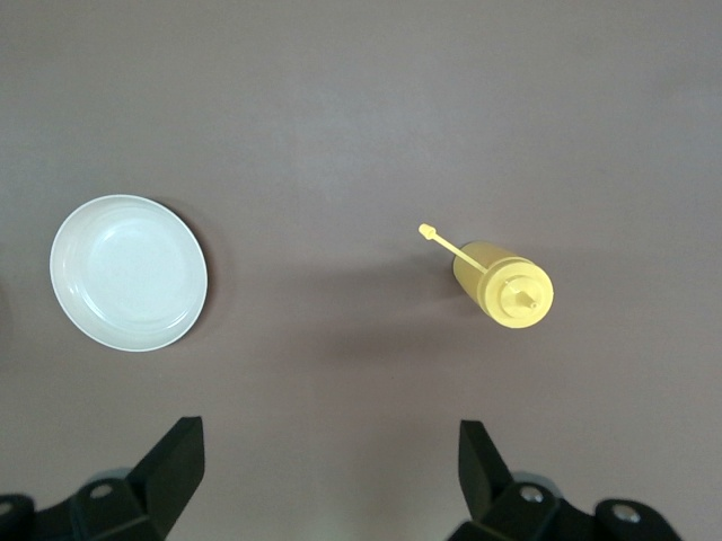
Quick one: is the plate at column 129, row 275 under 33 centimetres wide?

yes

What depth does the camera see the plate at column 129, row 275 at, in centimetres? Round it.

56 centimetres

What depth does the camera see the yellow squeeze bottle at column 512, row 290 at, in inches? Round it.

15 inches

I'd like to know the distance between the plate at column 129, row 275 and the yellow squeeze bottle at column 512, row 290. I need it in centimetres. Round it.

47 centimetres

